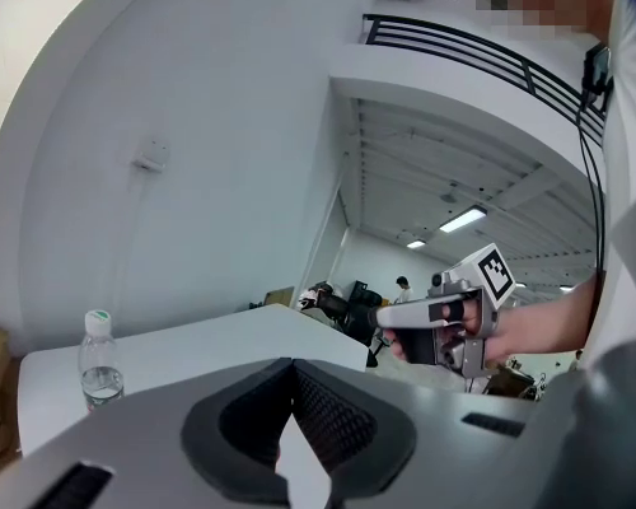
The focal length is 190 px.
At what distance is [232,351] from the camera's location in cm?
49.7

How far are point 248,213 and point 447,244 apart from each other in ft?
17.746

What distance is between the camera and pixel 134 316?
1.376 feet

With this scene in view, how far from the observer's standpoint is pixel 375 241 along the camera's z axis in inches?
191.59

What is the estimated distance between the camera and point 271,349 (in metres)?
0.600

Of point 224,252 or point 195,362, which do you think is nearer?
point 195,362

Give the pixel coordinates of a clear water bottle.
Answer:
(101, 362)

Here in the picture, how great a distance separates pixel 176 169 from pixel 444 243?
568.2cm

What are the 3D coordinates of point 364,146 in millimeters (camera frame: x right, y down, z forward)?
(620, -1390, 2343)

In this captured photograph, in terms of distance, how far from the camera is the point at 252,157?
75.8 centimetres

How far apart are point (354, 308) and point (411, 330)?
7.486 ft

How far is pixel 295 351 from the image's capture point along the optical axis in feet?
2.102

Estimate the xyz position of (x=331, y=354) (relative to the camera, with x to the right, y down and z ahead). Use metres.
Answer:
(0.062, 0.404, 0.721)

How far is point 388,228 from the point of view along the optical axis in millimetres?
5194

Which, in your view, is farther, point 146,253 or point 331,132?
point 331,132

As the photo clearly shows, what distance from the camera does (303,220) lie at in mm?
1620

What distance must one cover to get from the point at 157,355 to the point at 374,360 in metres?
2.266

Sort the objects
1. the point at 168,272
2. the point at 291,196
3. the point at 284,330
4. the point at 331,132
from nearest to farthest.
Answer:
the point at 168,272
the point at 284,330
the point at 291,196
the point at 331,132
